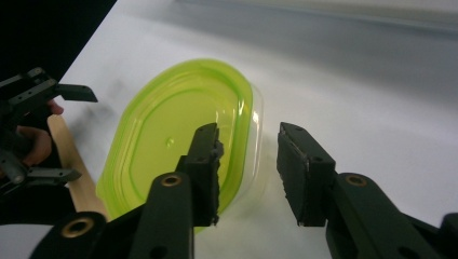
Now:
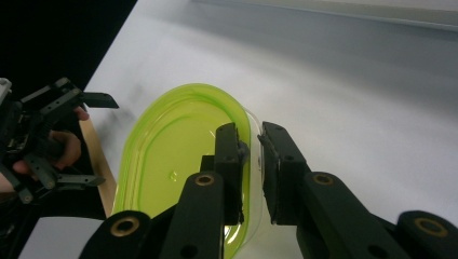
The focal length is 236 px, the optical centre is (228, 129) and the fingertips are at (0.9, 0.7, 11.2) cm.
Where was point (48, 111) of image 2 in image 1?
[18, 101]
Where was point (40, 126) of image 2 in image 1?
[8, 117]
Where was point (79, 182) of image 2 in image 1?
[52, 176]
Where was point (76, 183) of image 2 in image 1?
[48, 178]
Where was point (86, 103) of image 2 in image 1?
[62, 95]
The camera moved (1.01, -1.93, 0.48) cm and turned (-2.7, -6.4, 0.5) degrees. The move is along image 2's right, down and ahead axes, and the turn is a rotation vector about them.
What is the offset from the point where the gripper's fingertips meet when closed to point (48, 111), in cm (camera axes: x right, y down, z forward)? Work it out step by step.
Same point in image 1: (18, 101)
Lens distortion: small
Without the rotation = (18, 101) rotated by (2.7, 6.4, -0.5) degrees = (60, 94)
Disparity in y = 94 − 111 = -17 px
Pixels from centre = 94 − 129 = -35 px
Depth = (focal length × move down − pixels from centre × move ahead) / disparity = (236 × (-1.93) − (-35) × 0.48) / (-17) = (-455.48 − (-16.8)) / (-17) = -438.68 / (-17) = 25.8 cm
Right of the camera ≈ -20.0 cm
Down from the camera ≈ -1.9 cm
From the fingertips = (right, down, depth) − fingertips = (-20.0, -1.9, 25.8) − (0.9, 0.7, 11.2) = (-20.9, -2.6, 14.6) cm
Would the fingertips close on that exact spot? no
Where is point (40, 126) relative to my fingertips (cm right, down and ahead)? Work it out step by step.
Same point in image 1: (8, 117)
Lens distortion: small
Without the rotation = (8, 117) rotated by (2.7, 6.4, -0.5) degrees = (52, 109)
Disparity in y = 109 − 126 = -17 px
Pixels from centre = 109 − 129 = -20 px
Depth = (focal length × move down − pixels from centre × move ahead) / disparity = (236 × (-1.93) − (-20) × 0.48) / (-17) = (-455.48 − (-9.6)) / (-17) = -445.88 / (-17) = 26.2 cm
Right of the camera ≈ -21.2 cm
Down from the camera ≈ -0.3 cm
From the fingertips = (right, down, depth) − fingertips = (-21.2, -0.3, 26.2) − (0.9, 0.7, 11.2) = (-22.1, -1.0, 15.0) cm
Would the fingertips close on that exact spot? no
